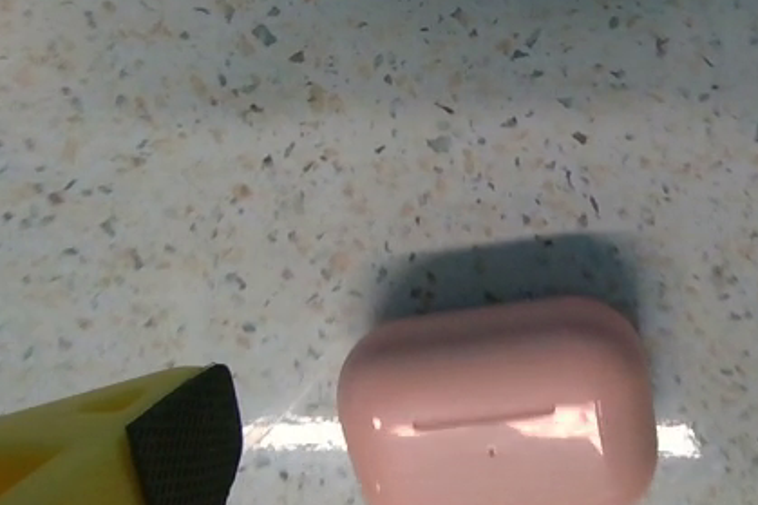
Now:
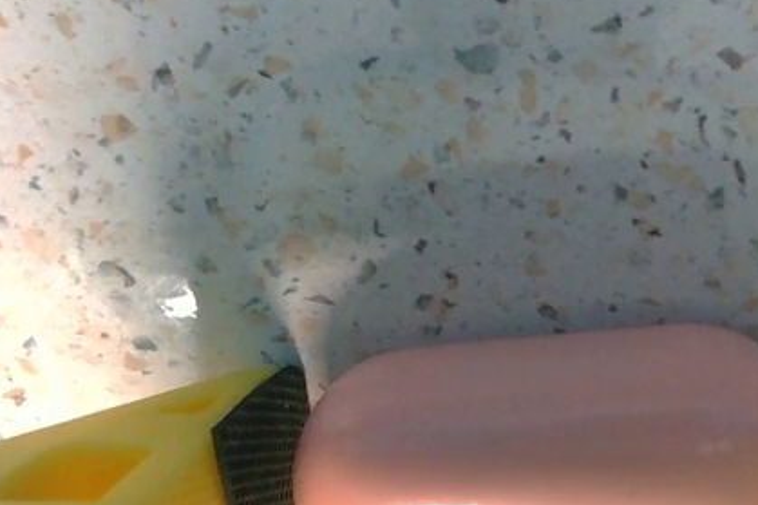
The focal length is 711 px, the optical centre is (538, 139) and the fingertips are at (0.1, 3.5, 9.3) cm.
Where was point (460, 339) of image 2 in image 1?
[437, 310]
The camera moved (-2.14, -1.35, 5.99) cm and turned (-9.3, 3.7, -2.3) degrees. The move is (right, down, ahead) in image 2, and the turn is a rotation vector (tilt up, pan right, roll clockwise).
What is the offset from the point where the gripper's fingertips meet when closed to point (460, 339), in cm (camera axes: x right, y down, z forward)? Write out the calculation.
In image 1: (437, 310)
Lens distortion: small
With the camera's turn undone = (437, 310) rotated by (9.3, -3.7, 2.3) degrees = (388, 188)
Disparity in y = 188 − 339 = -151 px
Pixels from centre = 188 − 139 = 49 px
Depth = (focal length × move down − pixels from centre × move ahead) / disparity = (711 × (-1.35) − 49 × 5.99) / (-151) = (-959.85 − 293.51) / (-151) = -1253.36 / (-151) = 8.3 cm
Right of the camera = (x − centre x) × depth / focal length = (460 − 538) × 8.3 / 711 = -0.9 cm
Down from the camera = (y − centre y) × depth / focal length = (339 − 139) × 8.3 / 711 = 2.3 cm
Offset = (right, down, depth) − fingertips = (-0.9, 2.3, 8.3) − (0.1, 3.5, 9.3) = (-1.0, -1.2, -1.0) cm
Is that point where the fingertips would close? maybe
